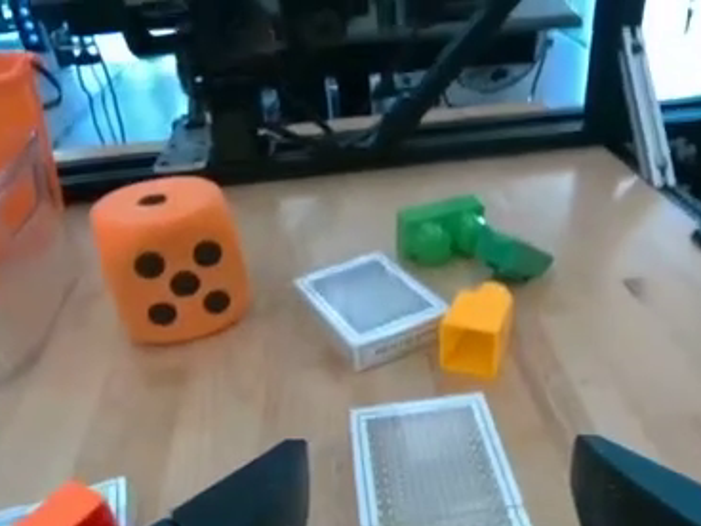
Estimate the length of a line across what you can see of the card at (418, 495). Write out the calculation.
Actual size ≈ 6.6 cm
Edge pixels: (356, 503), (516, 483)
Size in the image = sqrt((516 - 356)^2 + (503 - 483)^2) = 161 px
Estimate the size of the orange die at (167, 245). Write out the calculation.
Actual size ≈ 10.2 cm
Edge pixels: (150, 182), (193, 340)
Size in the image = sqrt((193 - 150)^2 + (340 - 182)^2) = 164 px
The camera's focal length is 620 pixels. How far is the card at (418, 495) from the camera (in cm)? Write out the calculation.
Distance = focal length * actual size / size in the image = 620 * 6.6 / 161 = 25.4 cm
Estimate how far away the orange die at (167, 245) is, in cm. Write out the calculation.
Distance = focal length * actual size / size in the image = 620 * 10.2 / 164 = 38.6 cm
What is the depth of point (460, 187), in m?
0.554
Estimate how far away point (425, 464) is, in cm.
26.6
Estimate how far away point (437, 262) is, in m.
0.437
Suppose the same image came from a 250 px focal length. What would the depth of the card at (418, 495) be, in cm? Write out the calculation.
Distance = focal length * actual size / size in the image = 250 * 6.6 / 161 = 10.2 cm
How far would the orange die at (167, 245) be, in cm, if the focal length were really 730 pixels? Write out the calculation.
Distance = focal length * actual size / size in the image = 730 * 10.2 / 164 = 45.4 cm
